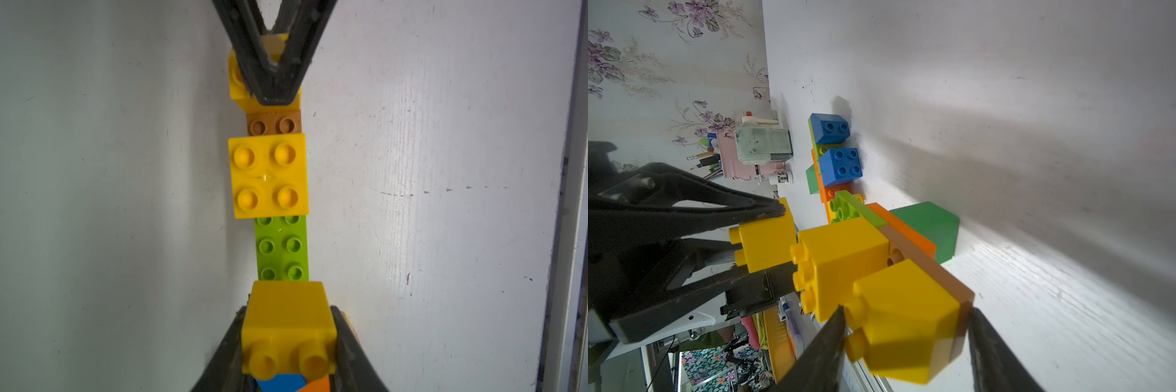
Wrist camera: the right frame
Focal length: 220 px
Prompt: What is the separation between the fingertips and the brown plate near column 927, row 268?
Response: 2.5 centimeters

